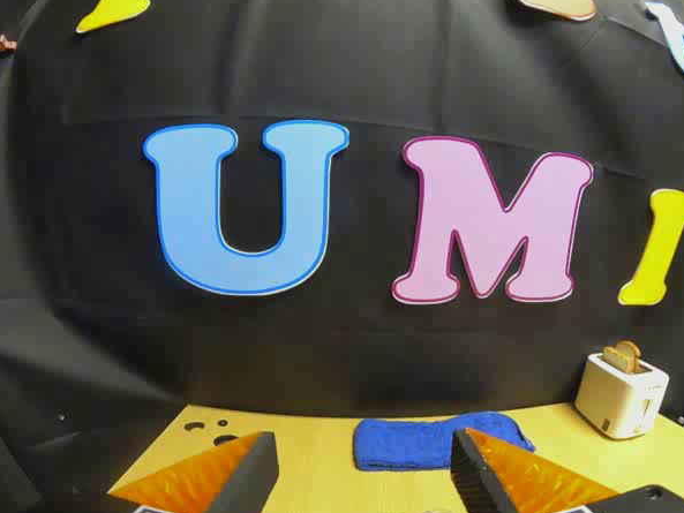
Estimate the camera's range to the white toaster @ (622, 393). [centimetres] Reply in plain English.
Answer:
The white toaster @ (622, 393) lies at roughly 51.9 cm from the camera.
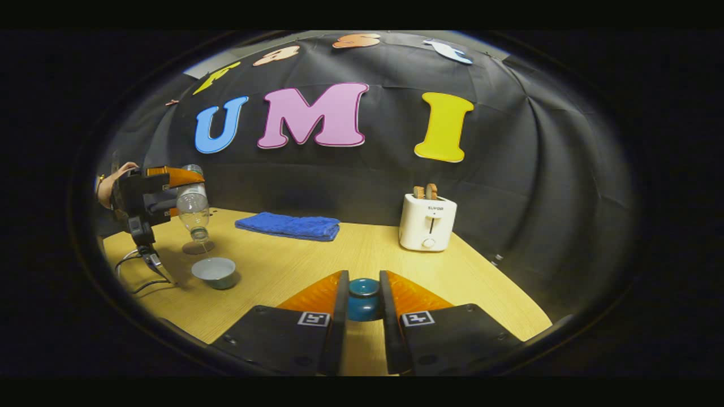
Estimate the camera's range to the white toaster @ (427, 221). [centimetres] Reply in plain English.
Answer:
The white toaster @ (427, 221) lies at roughly 40.6 cm from the camera.
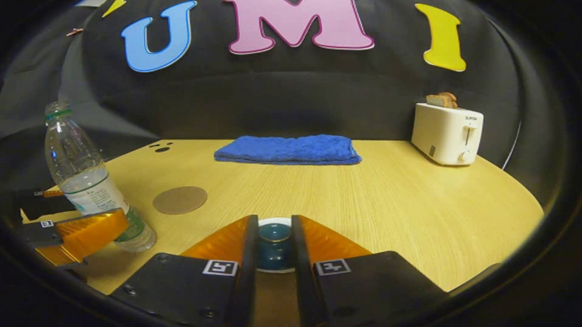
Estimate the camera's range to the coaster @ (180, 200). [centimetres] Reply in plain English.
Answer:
The coaster @ (180, 200) lies at roughly 30.0 cm from the camera.
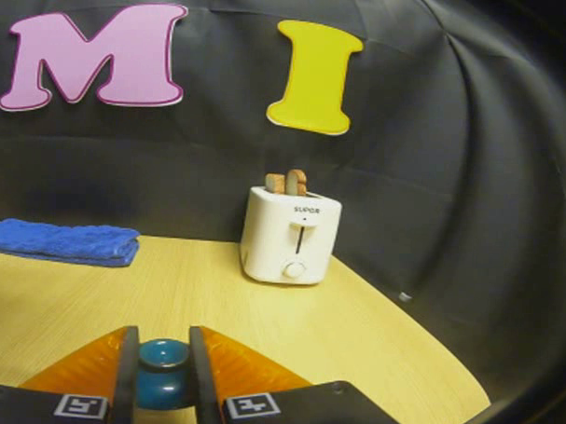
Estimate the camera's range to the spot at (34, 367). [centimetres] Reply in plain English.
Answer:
The spot at (34, 367) lies at roughly 14.6 cm from the camera.
